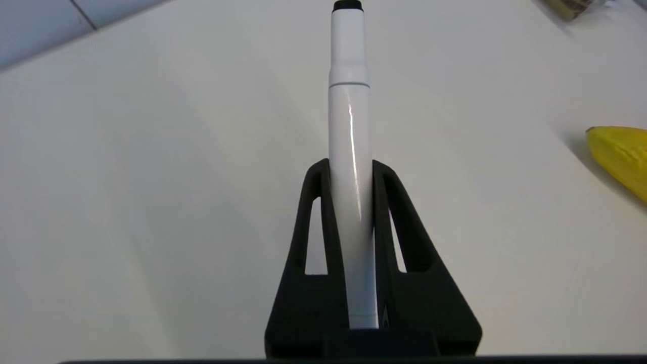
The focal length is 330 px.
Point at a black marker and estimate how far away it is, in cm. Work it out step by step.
Position in the image: (350, 152)
Opposite edges: (329, 165), (372, 163)
Size in the image = √((372 - 329)² + (165 - 163)²) = 43 px
Physical size ≈ 1.5 cm
Depth = focal length · physical size / size in the image = 330 · 1.5 / 43 = 11.5 cm
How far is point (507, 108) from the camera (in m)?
0.25
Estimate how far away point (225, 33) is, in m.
0.26
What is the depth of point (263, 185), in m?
0.22
